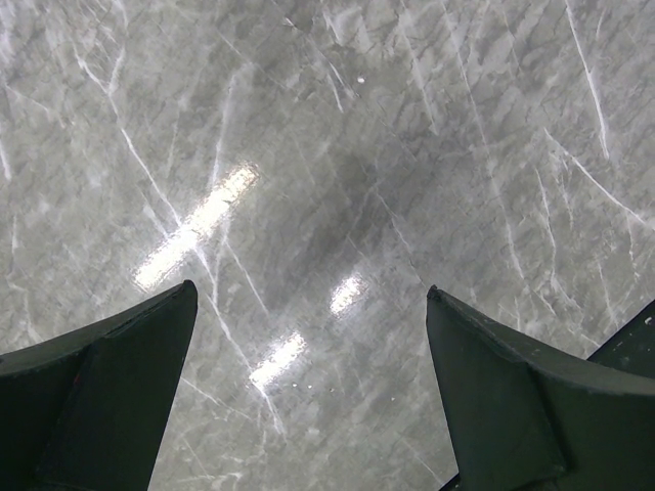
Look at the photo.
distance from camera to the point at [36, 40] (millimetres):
239
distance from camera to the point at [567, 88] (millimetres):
260
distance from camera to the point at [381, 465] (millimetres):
294
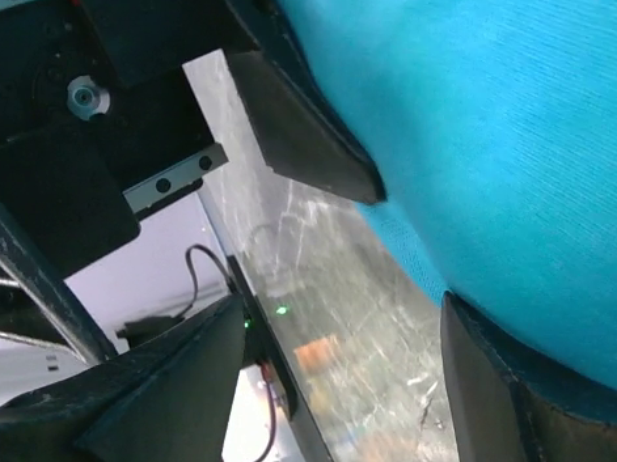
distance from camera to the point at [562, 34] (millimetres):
80
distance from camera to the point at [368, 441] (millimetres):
291
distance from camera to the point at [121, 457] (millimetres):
77
